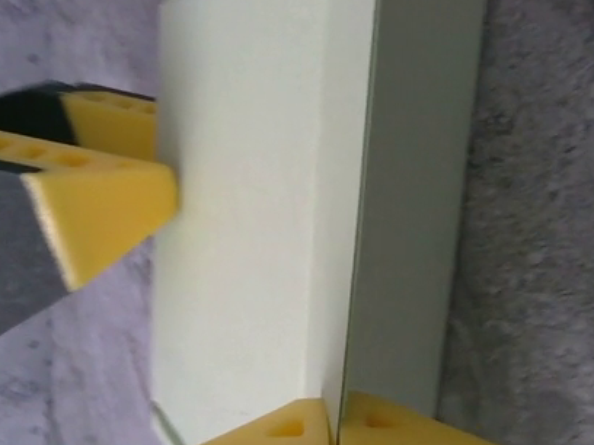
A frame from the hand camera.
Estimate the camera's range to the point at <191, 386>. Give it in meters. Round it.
~0.17 m
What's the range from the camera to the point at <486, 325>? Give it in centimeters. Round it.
~13 cm
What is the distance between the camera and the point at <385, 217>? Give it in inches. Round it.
~4 in
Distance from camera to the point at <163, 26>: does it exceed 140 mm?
yes
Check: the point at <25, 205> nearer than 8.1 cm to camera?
no
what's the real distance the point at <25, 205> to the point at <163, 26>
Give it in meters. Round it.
~0.07 m
